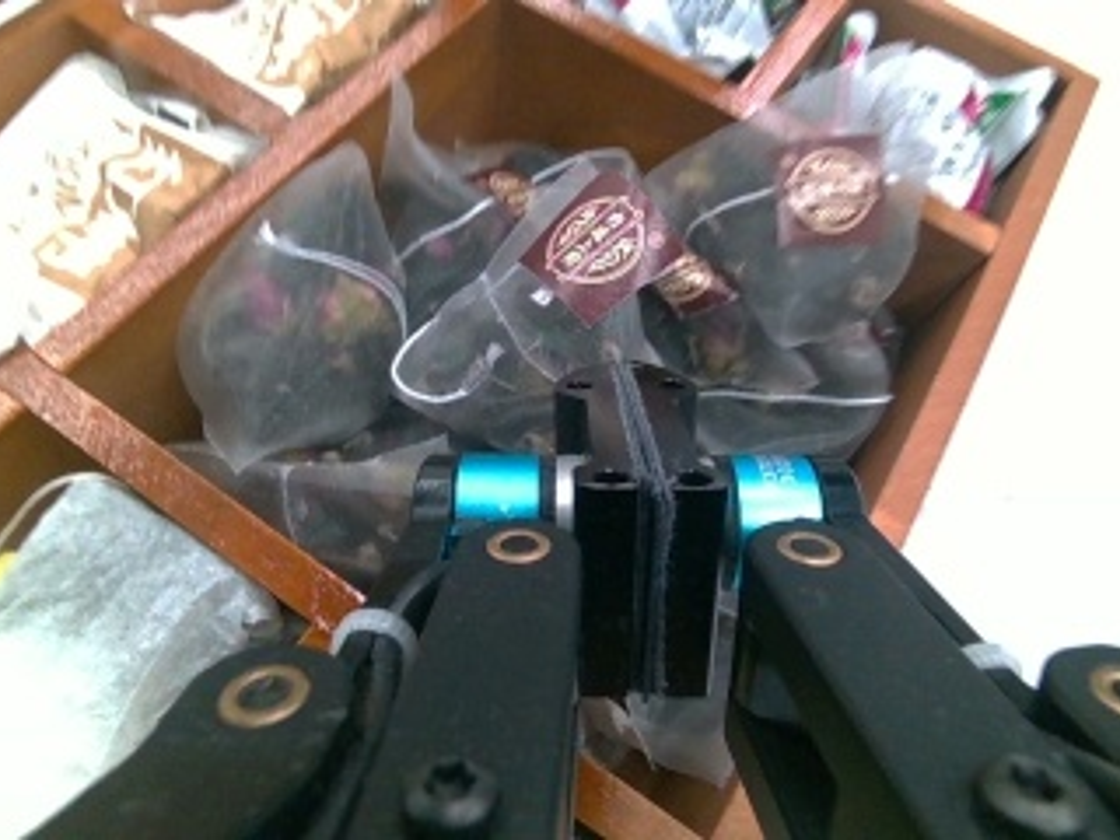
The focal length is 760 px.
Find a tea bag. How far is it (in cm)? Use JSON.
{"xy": [292, 320], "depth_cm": 13.0}
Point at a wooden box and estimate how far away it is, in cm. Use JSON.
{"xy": [519, 68], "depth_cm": 17.7}
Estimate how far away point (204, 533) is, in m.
0.11
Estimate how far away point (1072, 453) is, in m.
0.19
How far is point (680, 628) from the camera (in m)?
0.09
